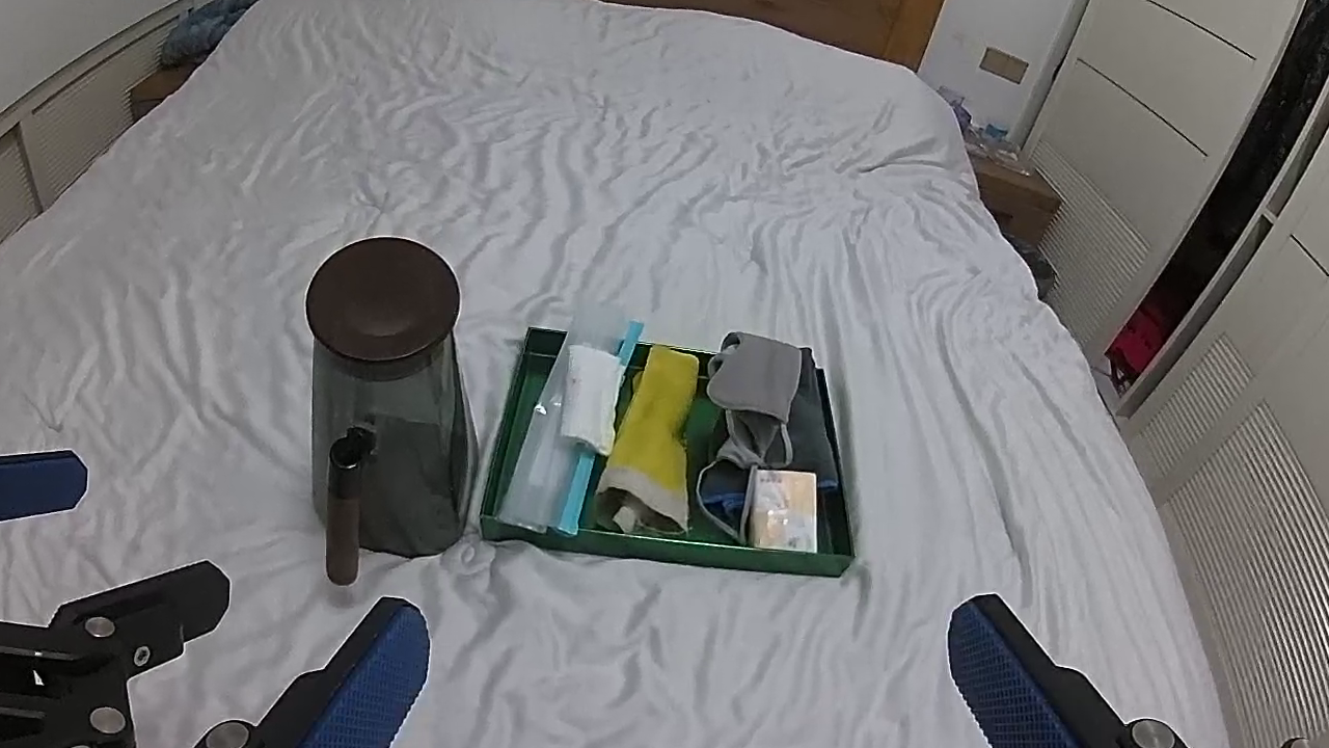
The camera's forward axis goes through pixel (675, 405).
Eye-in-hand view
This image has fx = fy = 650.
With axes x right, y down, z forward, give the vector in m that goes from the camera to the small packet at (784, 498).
(0.075, 0.067, 0.505)
